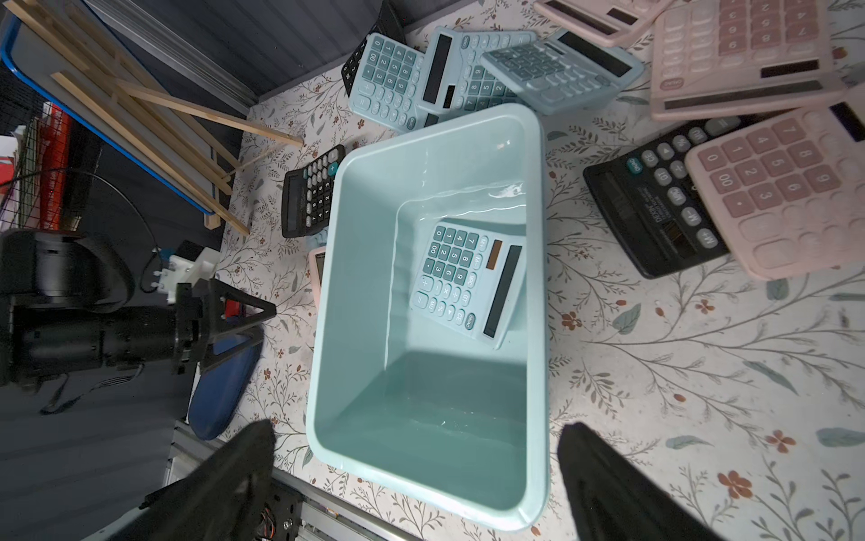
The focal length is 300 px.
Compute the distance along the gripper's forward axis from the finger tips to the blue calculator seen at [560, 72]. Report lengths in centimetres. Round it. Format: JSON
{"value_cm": 33}
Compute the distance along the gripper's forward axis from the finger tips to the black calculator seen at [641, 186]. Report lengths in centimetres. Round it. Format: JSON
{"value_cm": 24}
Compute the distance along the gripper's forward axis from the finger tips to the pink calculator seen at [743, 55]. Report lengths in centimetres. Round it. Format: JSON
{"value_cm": 28}
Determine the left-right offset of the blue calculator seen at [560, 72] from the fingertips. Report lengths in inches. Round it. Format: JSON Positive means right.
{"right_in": 6}
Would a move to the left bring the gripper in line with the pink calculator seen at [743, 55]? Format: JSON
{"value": false}
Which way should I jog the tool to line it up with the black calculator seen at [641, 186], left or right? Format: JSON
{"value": "right"}
